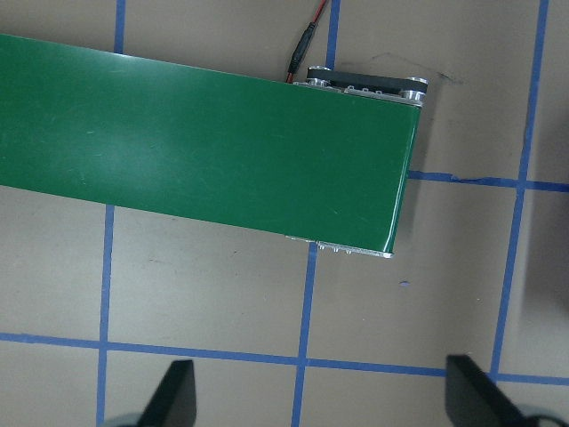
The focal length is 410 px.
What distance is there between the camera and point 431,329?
0.507 meters

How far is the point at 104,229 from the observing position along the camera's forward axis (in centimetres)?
49.3

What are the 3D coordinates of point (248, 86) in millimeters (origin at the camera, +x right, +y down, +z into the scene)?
(-41, -124, 410)

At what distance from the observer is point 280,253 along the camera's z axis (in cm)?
49.6

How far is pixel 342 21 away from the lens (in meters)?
0.470

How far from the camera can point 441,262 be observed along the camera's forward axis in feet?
1.637

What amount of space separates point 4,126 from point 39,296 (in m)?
0.209

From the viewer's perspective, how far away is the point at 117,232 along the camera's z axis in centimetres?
49.3

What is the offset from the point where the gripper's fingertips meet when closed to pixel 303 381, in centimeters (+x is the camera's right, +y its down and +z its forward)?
(0.6, 15.3, 35.4)

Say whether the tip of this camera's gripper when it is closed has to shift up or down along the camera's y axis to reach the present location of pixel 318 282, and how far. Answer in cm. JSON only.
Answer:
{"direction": "down", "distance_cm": 2.7}

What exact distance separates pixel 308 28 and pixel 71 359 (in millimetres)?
491

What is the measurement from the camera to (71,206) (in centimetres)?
49.0

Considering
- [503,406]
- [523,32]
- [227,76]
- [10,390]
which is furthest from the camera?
[10,390]

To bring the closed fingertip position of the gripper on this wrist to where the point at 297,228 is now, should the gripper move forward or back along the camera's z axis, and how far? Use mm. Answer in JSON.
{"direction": "forward", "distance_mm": 262}

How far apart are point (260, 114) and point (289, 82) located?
0.273 feet

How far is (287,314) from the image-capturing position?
50.4 centimetres

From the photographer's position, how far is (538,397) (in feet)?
1.698

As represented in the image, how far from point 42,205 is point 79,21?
219 millimetres

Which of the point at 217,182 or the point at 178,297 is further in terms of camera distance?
the point at 178,297

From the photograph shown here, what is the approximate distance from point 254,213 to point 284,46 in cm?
20.1

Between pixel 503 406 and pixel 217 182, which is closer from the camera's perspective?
pixel 503 406

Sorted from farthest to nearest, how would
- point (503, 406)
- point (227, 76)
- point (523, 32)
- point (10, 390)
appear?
1. point (10, 390)
2. point (523, 32)
3. point (227, 76)
4. point (503, 406)

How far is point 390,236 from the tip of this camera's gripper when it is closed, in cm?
27.9

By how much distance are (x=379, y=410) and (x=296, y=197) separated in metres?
0.302

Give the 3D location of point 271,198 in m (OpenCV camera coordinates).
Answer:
(-0.019, -0.012, 0.420)

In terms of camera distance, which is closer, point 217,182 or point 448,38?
point 217,182

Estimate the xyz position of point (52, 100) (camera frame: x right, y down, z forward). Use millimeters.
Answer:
(-241, -111, 415)
